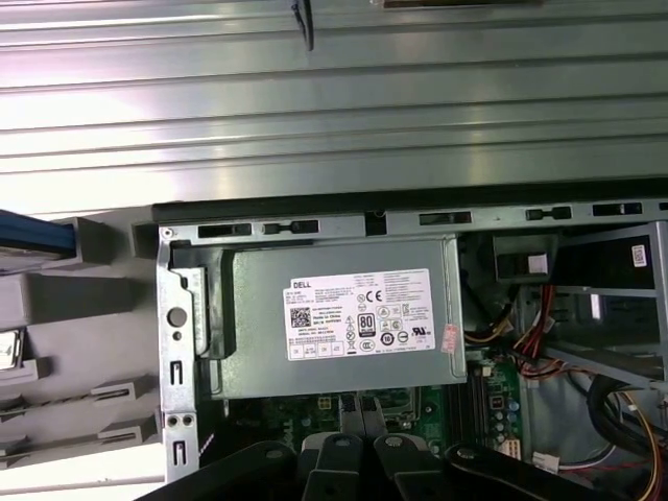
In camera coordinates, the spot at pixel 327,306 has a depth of 0.22 metres.
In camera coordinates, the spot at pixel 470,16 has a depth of 0.39 metres.
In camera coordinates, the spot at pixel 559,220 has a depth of 0.21 metres.
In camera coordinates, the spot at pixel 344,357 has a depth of 0.22 metres.
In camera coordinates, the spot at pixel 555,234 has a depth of 0.22 metres.
